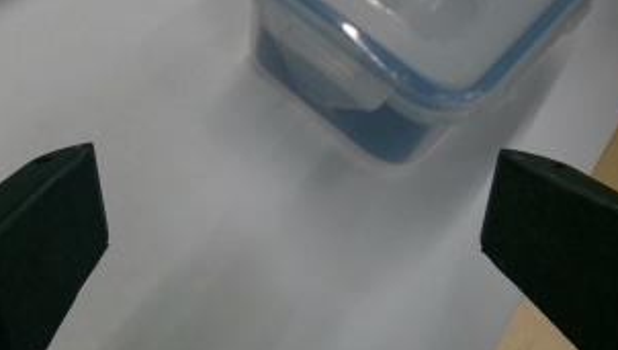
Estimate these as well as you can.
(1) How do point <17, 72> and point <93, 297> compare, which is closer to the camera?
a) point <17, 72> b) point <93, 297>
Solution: b) point <93, 297>
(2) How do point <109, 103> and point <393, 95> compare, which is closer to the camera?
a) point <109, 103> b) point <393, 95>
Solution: b) point <393, 95>
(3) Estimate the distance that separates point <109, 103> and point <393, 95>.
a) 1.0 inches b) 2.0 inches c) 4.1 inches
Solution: c) 4.1 inches
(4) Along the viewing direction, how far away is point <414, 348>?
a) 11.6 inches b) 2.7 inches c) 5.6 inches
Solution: c) 5.6 inches
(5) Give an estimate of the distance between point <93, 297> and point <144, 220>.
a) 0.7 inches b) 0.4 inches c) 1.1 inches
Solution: c) 1.1 inches
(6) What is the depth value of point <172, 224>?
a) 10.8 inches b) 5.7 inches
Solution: b) 5.7 inches
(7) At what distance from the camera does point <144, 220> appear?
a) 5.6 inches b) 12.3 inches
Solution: a) 5.6 inches
